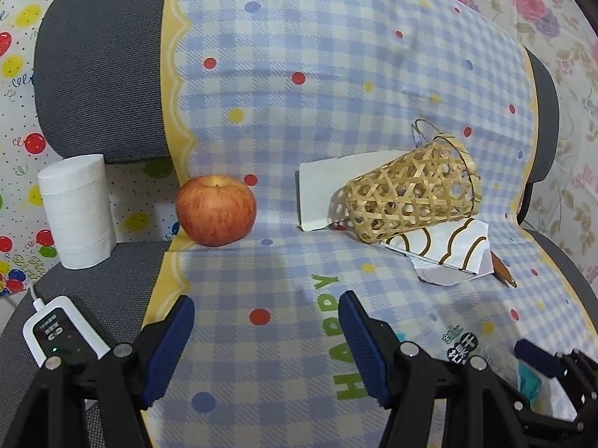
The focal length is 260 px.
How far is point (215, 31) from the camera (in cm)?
18.3
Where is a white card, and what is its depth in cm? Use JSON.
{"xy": [320, 191], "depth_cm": 28.1}
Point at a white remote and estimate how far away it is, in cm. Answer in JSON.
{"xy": [56, 334], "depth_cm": 13.9}
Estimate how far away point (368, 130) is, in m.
0.241
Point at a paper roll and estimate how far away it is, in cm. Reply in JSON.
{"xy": [75, 210], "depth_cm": 19.3}
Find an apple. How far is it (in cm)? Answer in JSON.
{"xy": [216, 210], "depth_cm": 23.2}
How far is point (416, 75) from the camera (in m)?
0.218
